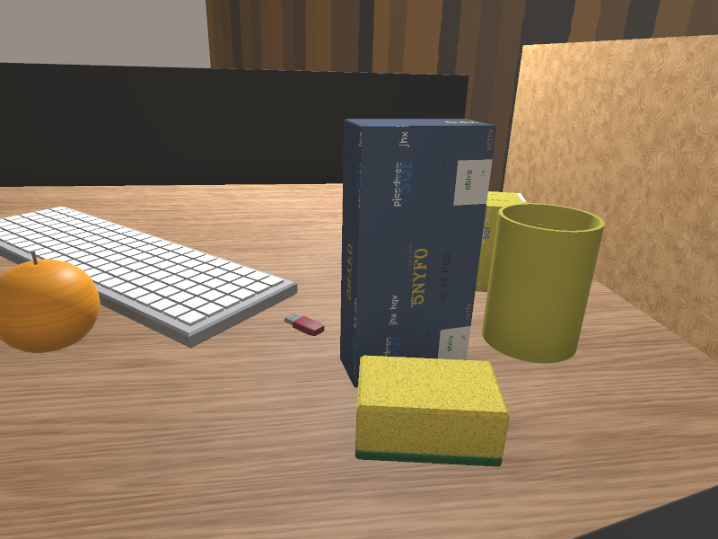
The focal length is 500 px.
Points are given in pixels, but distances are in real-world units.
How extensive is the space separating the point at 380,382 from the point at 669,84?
0.543 meters

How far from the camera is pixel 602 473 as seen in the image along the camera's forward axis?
0.290 m

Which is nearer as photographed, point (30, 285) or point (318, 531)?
point (318, 531)

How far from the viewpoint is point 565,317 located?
0.383m

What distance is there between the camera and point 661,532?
0.803 ft

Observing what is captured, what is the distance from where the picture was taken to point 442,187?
0.320m

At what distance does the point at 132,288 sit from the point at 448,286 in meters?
0.294

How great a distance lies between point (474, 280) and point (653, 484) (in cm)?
15.9

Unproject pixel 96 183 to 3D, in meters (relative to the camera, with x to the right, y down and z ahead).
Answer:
(-0.464, -0.151, 0.886)

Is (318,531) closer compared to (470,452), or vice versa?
(318,531)

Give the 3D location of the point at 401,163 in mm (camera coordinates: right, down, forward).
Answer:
(26, -64, 305)

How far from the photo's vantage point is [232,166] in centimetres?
91.3

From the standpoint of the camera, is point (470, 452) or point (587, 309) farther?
point (587, 309)

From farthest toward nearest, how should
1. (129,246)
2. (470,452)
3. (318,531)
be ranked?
1. (129,246)
2. (470,452)
3. (318,531)

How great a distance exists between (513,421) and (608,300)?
0.796ft

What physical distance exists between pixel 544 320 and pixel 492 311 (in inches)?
1.70

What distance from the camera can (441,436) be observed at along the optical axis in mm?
285

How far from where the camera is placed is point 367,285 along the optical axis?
0.330 metres

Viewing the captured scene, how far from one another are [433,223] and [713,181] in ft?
1.318

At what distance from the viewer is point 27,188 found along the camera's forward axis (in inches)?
33.83

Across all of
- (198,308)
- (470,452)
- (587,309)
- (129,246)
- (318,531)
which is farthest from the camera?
(129,246)

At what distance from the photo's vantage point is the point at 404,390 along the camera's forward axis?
0.969ft

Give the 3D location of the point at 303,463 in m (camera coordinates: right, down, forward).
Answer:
(-0.032, 0.112, 0.291)
